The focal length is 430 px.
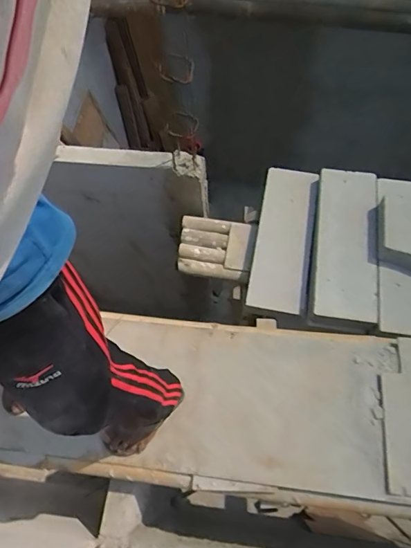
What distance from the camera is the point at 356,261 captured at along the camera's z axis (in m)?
1.522

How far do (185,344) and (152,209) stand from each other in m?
0.875

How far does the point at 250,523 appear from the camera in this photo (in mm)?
2294

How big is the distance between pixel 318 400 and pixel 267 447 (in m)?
0.184

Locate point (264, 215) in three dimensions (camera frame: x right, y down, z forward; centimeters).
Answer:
(23.4, -23.2, 170.2)

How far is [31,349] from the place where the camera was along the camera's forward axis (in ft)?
1.557

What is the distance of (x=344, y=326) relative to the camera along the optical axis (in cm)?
142.6

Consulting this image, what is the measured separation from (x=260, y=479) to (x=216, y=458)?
11.8 cm

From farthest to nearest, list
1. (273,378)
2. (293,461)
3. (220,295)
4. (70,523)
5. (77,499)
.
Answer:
(220,295)
(77,499)
(70,523)
(273,378)
(293,461)

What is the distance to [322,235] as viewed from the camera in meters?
1.571

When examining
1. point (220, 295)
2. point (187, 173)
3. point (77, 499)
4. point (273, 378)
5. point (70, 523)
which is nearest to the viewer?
point (273, 378)

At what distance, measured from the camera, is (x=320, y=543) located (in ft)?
6.835

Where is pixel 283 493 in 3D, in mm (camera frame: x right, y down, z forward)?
(192, 542, 1060)

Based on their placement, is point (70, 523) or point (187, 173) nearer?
point (70, 523)

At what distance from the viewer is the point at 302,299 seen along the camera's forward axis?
4.993 ft

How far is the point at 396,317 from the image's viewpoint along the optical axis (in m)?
1.505

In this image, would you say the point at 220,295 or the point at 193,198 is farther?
the point at 220,295

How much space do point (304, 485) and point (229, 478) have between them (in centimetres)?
18.2

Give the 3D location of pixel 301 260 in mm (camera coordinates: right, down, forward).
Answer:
(353, -50, 1583)

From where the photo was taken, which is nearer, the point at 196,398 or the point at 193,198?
the point at 196,398

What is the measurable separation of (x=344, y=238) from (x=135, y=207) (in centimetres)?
96.1

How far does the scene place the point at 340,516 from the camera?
240.1cm

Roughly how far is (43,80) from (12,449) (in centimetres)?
118.8
